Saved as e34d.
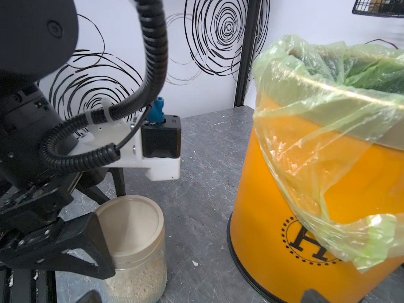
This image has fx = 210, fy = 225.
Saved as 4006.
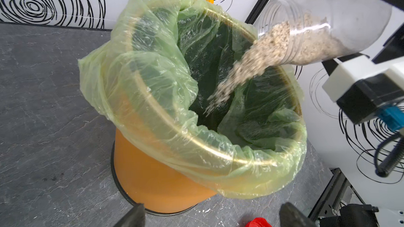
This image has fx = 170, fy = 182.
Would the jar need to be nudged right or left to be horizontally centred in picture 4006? left
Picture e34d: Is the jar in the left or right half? left
